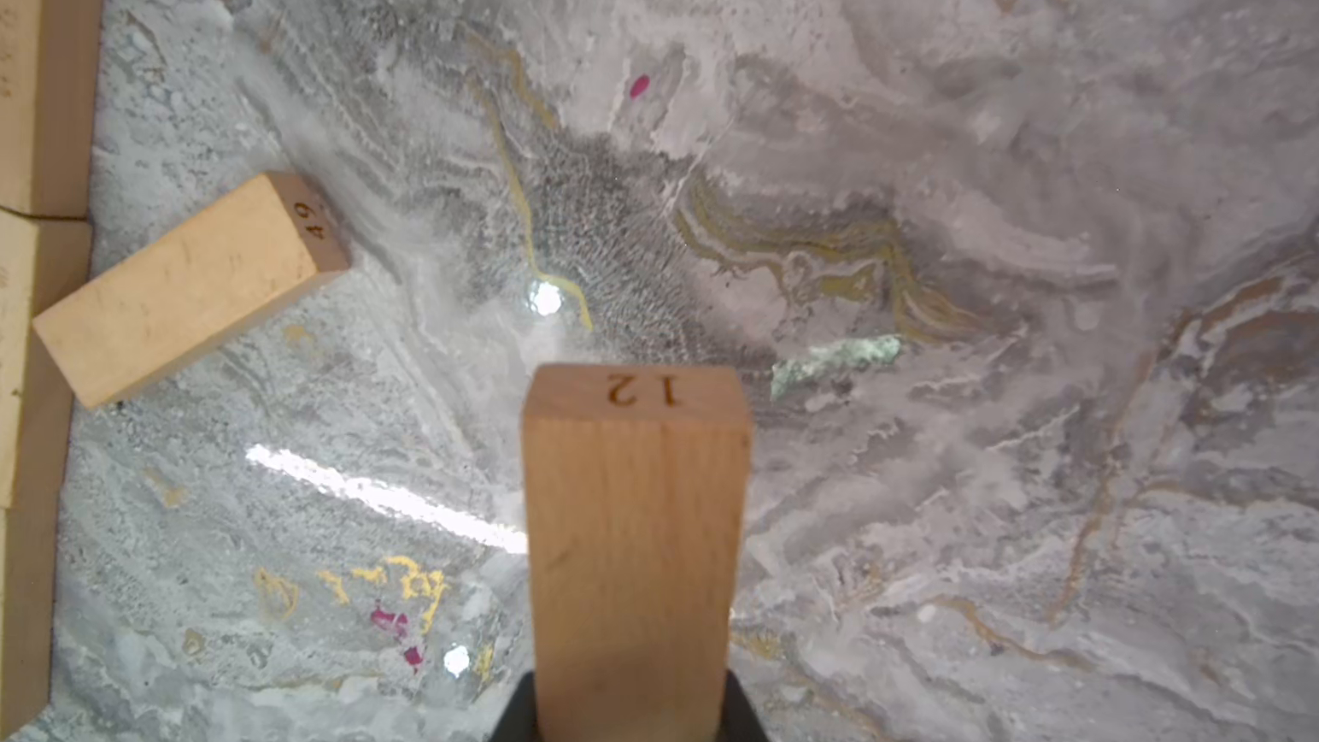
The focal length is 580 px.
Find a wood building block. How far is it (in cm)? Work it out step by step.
Pixel: (253, 253)
Opposite edges: (59, 366), (324, 210)
Size in the image = sqrt((324 - 59)^2 + (366 - 210)^2) = 308 px
Physical size: about 7.7 cm
Depth = focal length * physical size / size in the image = 580 * 7.7 / 308 = 14.5 cm
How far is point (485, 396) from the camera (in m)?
0.154
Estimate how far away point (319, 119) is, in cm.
14.2
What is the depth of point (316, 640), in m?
0.174
